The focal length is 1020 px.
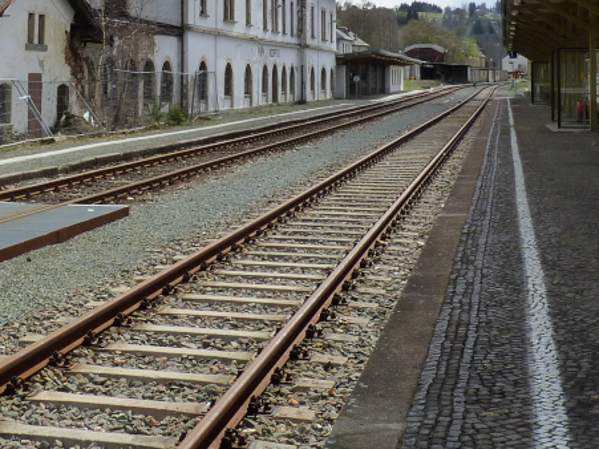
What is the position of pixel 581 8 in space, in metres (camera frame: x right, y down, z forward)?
(7.94, -6.13, 29.38)

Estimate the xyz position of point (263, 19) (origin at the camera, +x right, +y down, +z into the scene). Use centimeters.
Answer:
(-178, -1030, 5084)

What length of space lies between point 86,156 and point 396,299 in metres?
13.7

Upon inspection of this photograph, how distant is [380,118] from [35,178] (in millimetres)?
22279

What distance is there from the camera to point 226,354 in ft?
19.9

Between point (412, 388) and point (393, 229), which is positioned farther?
point (393, 229)

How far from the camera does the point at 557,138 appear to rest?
2640 centimetres

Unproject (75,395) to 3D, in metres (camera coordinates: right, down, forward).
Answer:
(-1.14, 0.86, 5.23)

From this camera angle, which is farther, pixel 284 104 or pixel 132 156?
pixel 284 104

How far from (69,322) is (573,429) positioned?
332 centimetres

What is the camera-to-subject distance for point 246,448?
459 centimetres

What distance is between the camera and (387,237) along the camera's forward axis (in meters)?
10.4

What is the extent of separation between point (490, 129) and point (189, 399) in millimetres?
27021

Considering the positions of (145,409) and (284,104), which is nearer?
(145,409)

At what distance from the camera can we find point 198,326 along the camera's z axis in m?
6.76

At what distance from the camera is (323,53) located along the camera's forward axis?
67.1 m

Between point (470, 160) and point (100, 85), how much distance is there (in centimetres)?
1297

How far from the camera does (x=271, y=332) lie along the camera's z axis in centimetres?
658

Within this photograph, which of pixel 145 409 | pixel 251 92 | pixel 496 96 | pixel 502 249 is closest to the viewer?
pixel 145 409

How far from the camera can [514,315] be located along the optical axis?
7.09m

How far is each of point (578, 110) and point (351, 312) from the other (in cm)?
2938

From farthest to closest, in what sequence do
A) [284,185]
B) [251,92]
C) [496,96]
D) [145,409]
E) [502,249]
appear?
1. [496,96]
2. [251,92]
3. [284,185]
4. [502,249]
5. [145,409]

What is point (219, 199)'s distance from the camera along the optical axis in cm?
1346
